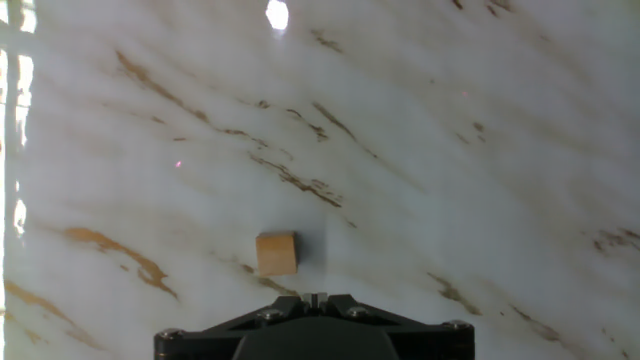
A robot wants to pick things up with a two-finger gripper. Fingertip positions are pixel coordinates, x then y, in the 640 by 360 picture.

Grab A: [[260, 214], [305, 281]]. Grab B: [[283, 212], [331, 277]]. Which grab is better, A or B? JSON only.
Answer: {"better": "A", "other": "slips"}

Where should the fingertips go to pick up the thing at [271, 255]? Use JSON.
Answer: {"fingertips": [[246, 253], [309, 248]]}

